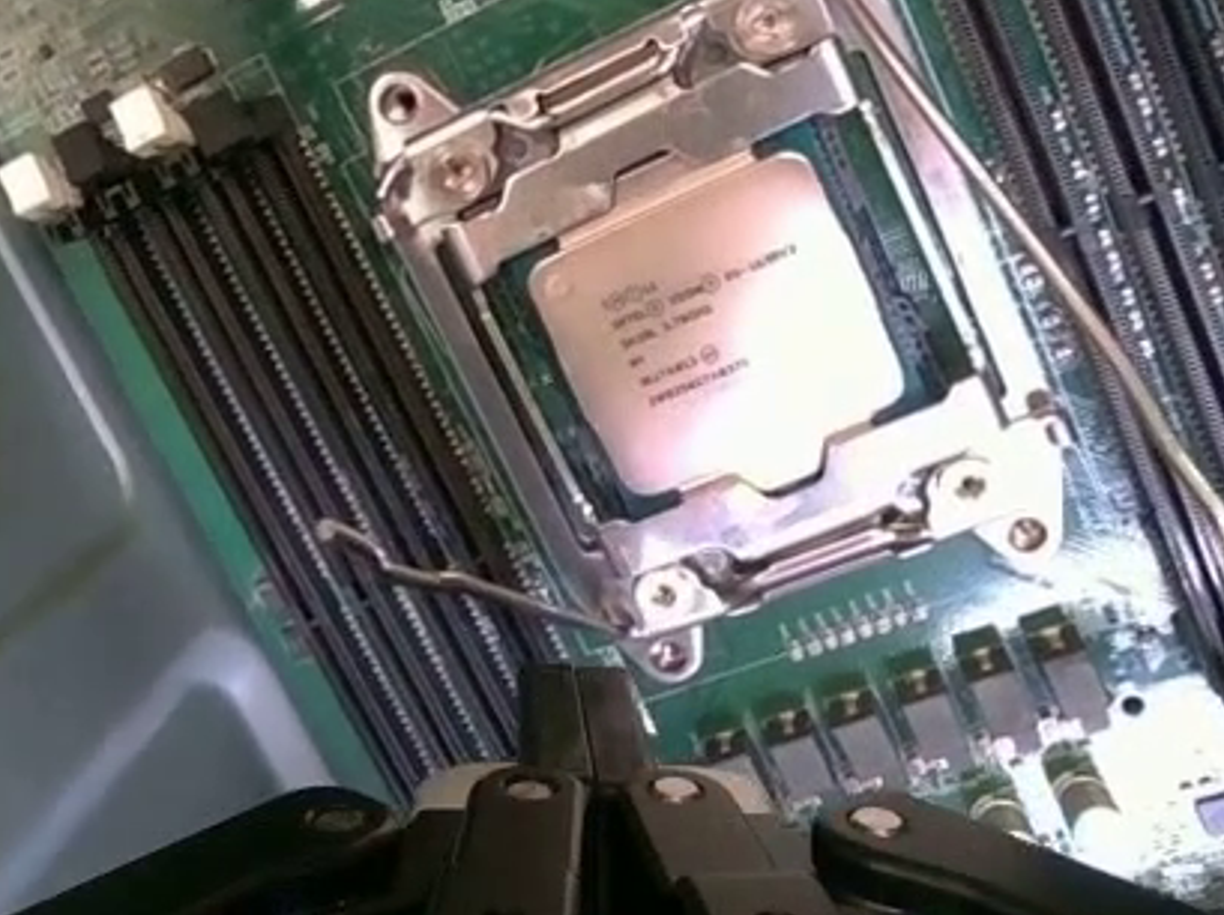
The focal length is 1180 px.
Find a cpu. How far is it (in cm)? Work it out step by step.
Position in the image: (728, 357)
Edges: (651, 197), (792, 478)
Span in the image = √((792 − 651)² + (478 − 197)²) = 314 px
Real span ≈ 4.5 cm
Depth = focal length × real span ÷ span in the image = 1180 × 4.5 ÷ 314 = 16.9 cm
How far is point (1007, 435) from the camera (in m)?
0.16
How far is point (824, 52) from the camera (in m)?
0.15
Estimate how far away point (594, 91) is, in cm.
16.0
